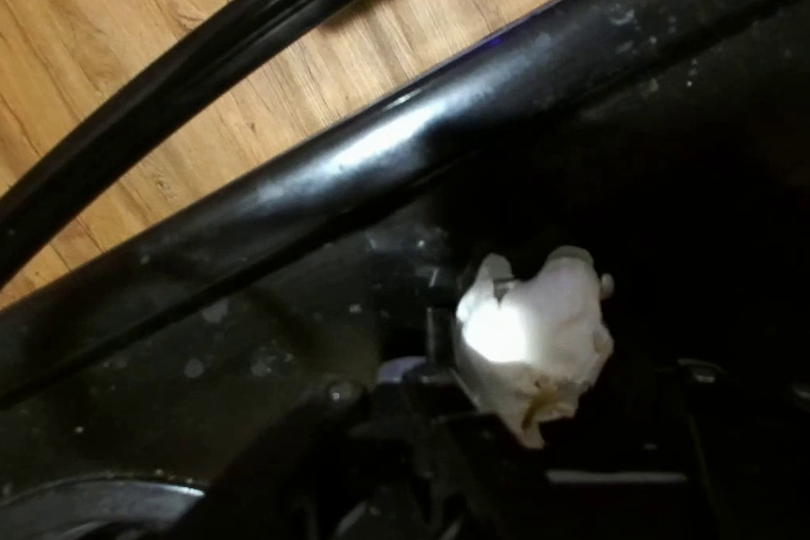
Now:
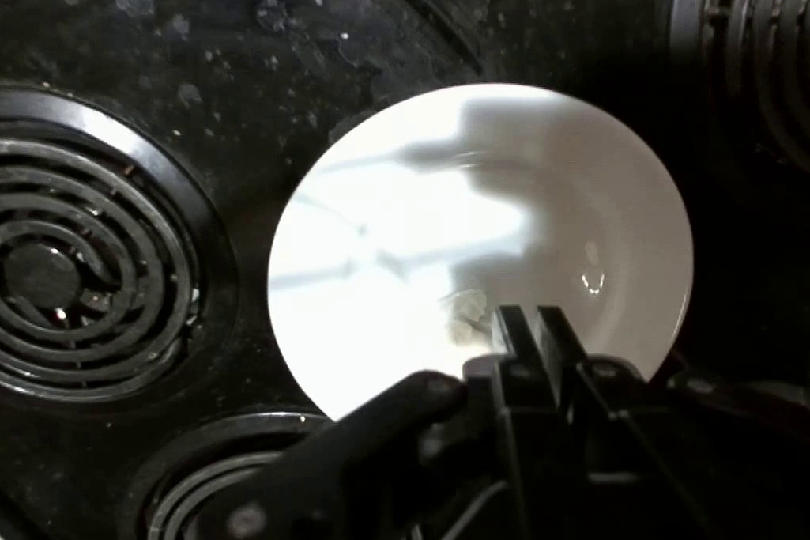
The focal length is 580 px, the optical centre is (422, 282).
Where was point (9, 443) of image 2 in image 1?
out of view
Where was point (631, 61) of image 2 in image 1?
out of view
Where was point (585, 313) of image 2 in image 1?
out of view
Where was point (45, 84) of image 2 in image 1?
[158, 472]
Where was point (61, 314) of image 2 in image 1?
out of view
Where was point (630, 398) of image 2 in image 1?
on the gripper
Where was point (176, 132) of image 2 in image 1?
hidden
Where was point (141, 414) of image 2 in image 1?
out of view
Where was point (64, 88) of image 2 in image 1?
[182, 474]
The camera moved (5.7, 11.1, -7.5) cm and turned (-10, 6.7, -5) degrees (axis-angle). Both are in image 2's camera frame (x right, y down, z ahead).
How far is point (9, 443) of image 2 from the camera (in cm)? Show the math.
Same point in image 1: out of view, so can't triangulate
Depth ≈ 35.3 cm
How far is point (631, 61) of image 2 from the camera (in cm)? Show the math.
Same point in image 1: out of view, so can't triangulate
Depth ≈ 27.3 cm
